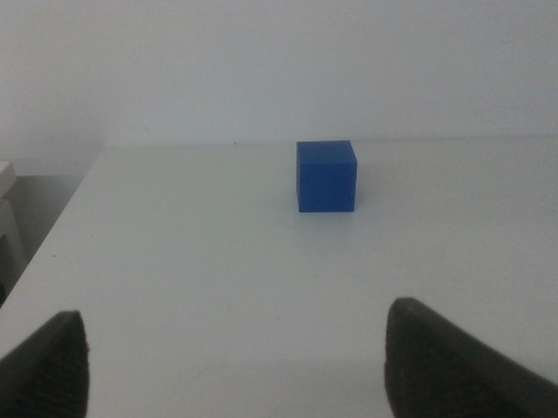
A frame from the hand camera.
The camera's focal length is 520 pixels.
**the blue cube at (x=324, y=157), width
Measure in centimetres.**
Around 5.1 cm across.

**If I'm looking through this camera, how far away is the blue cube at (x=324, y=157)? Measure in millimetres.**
Maybe 459 mm.

